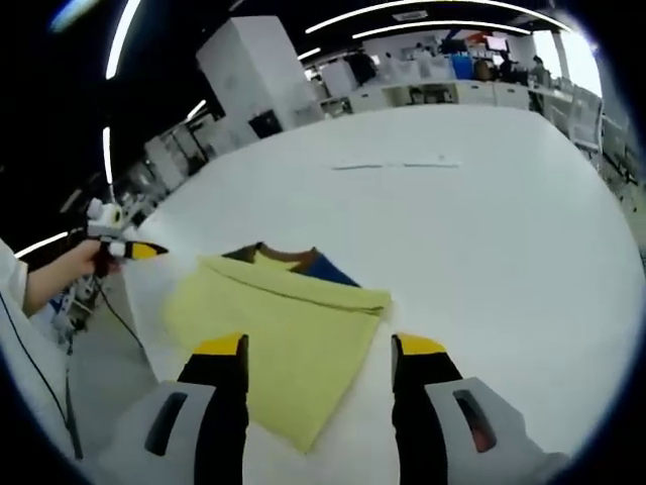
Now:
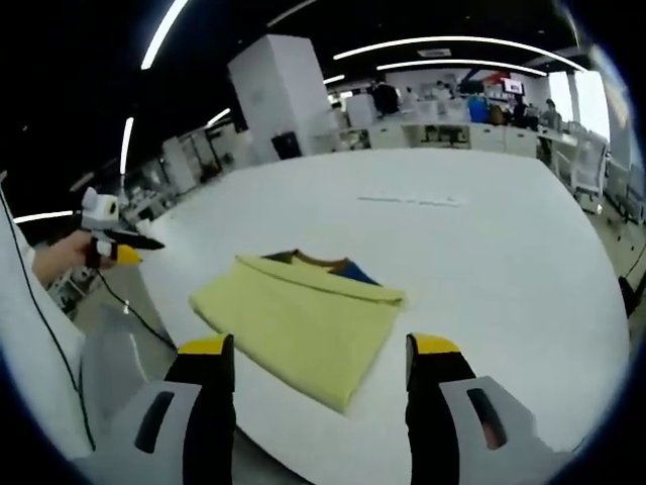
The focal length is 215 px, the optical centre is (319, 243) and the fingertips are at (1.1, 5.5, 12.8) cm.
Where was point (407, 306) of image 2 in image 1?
[392, 312]
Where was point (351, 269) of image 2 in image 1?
[319, 262]
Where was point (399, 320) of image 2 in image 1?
[379, 335]
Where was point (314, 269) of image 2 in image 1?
[277, 266]
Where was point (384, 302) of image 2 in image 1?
[358, 309]
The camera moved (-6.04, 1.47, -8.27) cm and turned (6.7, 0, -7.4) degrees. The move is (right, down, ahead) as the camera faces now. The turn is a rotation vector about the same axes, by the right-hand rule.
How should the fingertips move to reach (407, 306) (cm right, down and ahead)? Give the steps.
Same point in image 1: (392, 312)
Lens distortion: small
Without the rotation = (392, 312) rotated by (-6.7, 0, 7.4) degrees = (384, 350)
Parallax in y = 350 − 306 = 44 px
Pixels from centre = 350 − 243 = 107 px
Depth = (focal length × move down − pixels from centre × move ahead) ÷ parallax = (215 × 1.47 − 107 × (-8.27)) ÷ 44 = (316.05 − (-884.89)) ÷ 44 = 1200.94 ÷ 44 = 27.3 cm
Right of the camera ≈ 12.3 cm
Down from the camera ≈ 8.8 cm
Offset = (right, down, depth) − fingertips = (12.3, 8.8, 27.3) − (1.1, 5.5, 12.8) = (11.2, 3.3, 14.5) cm
If I closed now, would that point be between the fingertips? no
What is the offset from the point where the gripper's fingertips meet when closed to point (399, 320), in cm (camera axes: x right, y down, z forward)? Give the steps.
Same point in image 1: (379, 335)
Lens distortion: small
Without the rotation = (379, 335) rotated by (-6.7, 0, 7.4) degrees = (368, 374)
Parallax in y = 374 − 320 = 54 px
Pixels from centre = 374 − 243 = 131 px
Depth = (focal length × move down − pixels from centre × move ahead) ÷ parallax = (215 × 1.47 − 131 × (-8.27)) ÷ 54 = (316.05 − (-1083.37)) ÷ 54 = 1399.42 ÷ 54 = 25.9 cm
Right of the camera ≈ 10.6 cm
Down from the camera ≈ 10.3 cm
Offset = (right, down, depth) − fingertips = (10.6, 10.3, 25.9) − (1.1, 5.5, 12.8) = (9.5, 4.8, 13.1) cm
If I closed now, would that point be between the fingertips? no
